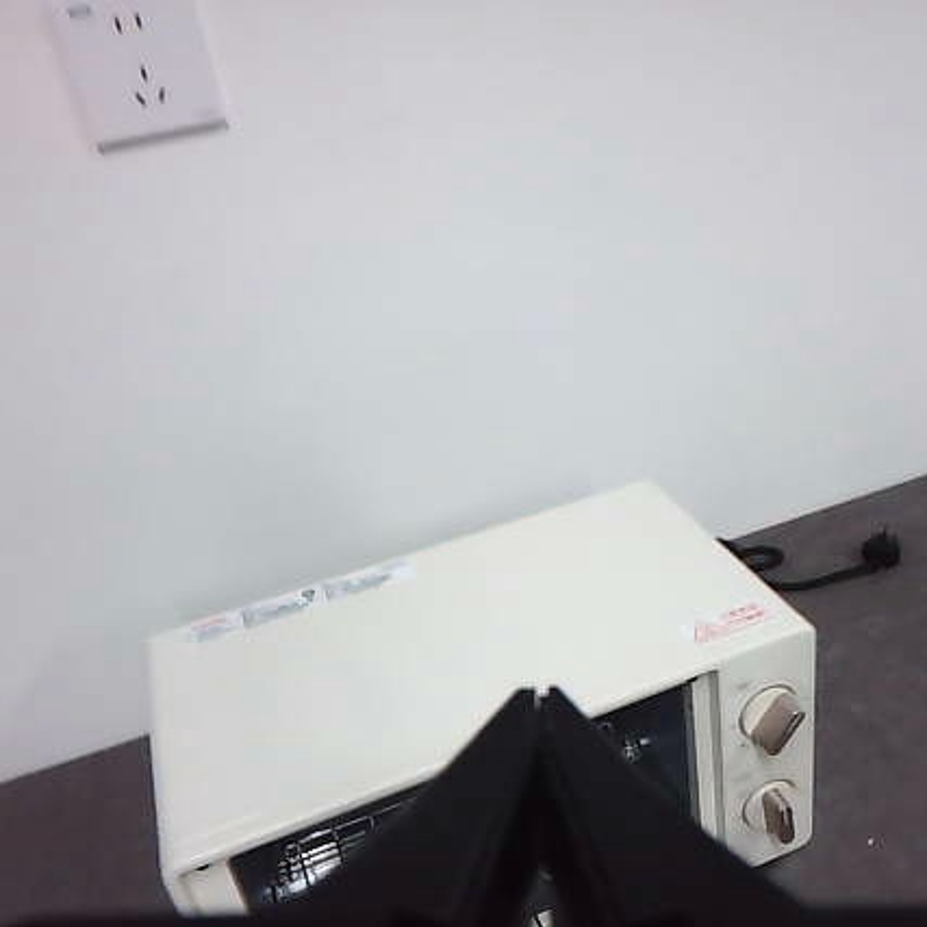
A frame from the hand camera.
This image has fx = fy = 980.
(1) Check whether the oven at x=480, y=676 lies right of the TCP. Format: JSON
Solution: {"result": false}
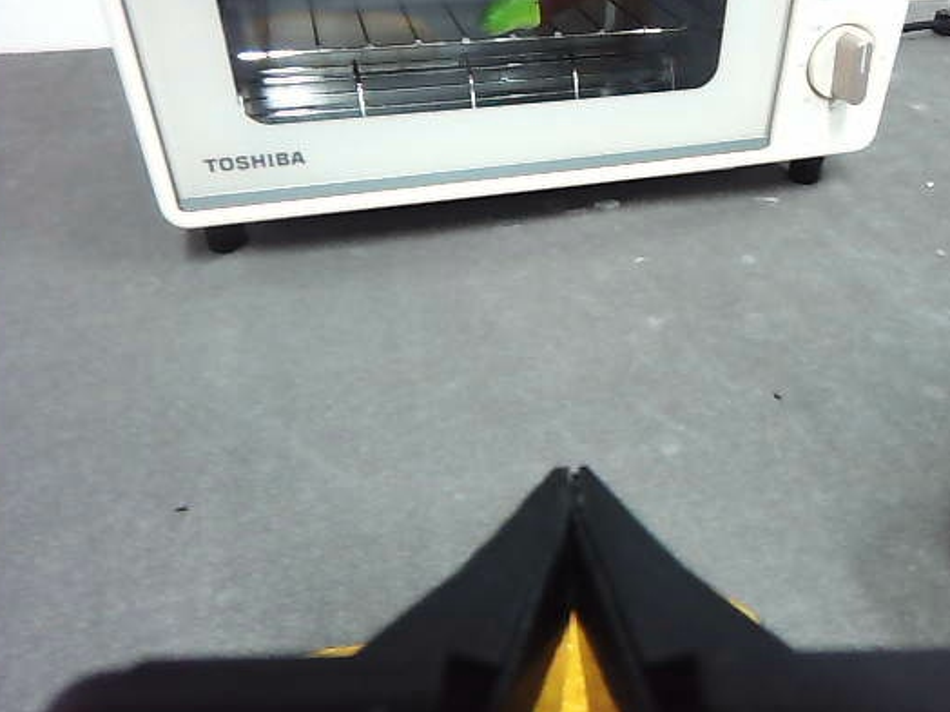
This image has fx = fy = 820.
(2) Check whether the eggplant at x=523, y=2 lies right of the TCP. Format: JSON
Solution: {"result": false}
